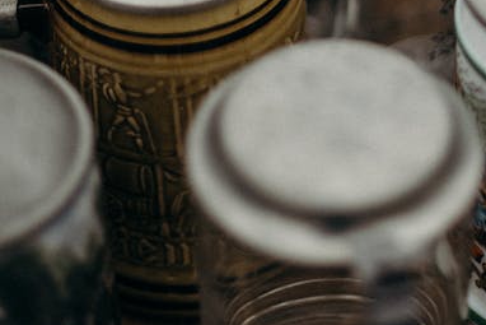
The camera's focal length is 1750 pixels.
**Question:** how wide would u say the flat pewter lid at (333, 154) is
No need to be exact.
**Answer:** 0.09m

**Question:** Find the depth of the flat pewter lid at (333, 154). No need to be exact.
**Answer:** 0.52m

